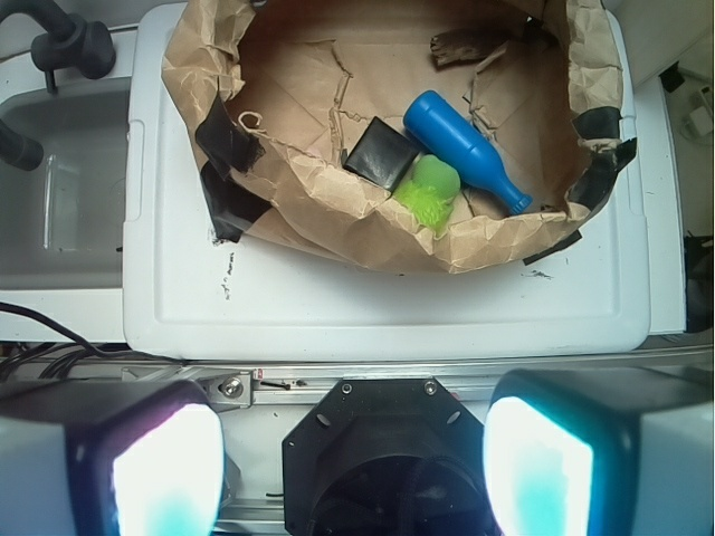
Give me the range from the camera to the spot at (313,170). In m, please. around 0.165 m
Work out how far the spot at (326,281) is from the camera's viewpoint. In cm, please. around 27.8 cm
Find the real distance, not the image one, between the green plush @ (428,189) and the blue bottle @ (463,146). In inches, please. around 1.5 in
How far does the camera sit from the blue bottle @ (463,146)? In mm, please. around 254 mm
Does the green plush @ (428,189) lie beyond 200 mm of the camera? yes
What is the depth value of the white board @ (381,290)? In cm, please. around 27.6 cm
